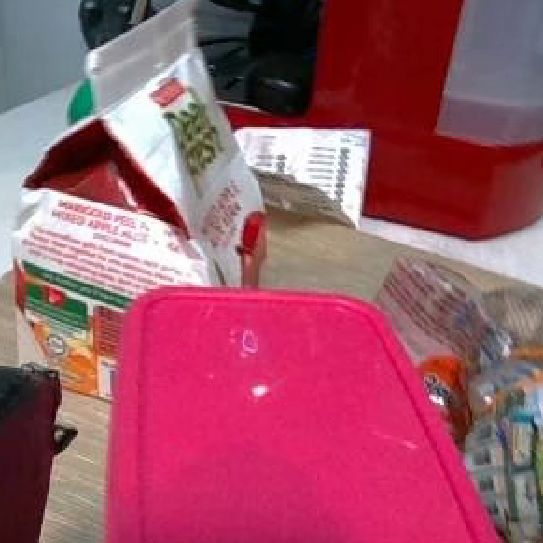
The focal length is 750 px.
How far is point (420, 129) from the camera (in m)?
0.37
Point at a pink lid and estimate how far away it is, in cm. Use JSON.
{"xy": [297, 512], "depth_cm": 12.3}
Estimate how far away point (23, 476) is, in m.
0.09
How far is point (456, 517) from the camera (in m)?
0.12
